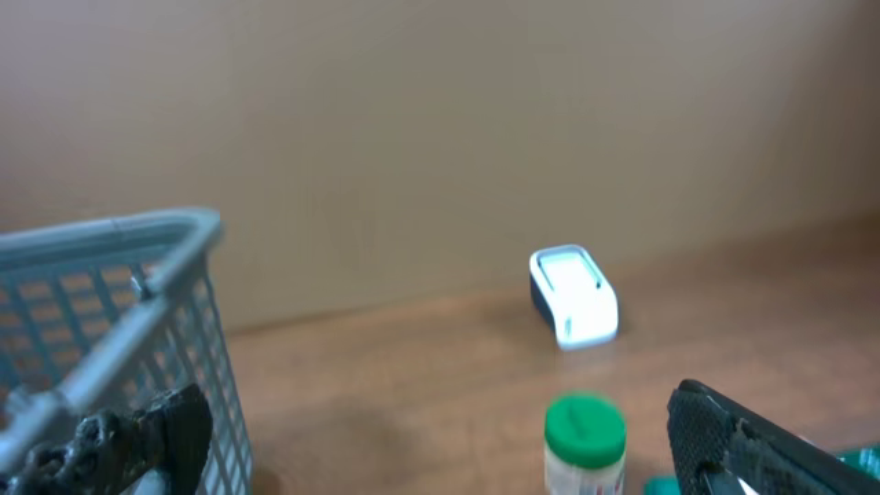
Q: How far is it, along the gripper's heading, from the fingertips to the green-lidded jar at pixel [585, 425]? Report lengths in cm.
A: Estimated 19.6 cm.
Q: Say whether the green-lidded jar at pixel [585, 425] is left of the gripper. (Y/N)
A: N
